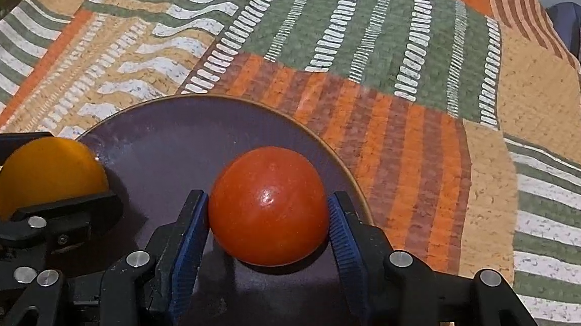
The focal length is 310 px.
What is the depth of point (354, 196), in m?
0.124
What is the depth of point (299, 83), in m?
0.207
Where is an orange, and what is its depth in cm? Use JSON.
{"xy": [51, 169], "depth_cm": 11.6}
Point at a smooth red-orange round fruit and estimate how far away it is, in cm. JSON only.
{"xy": [267, 210], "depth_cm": 9.6}
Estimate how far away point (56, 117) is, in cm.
20.1
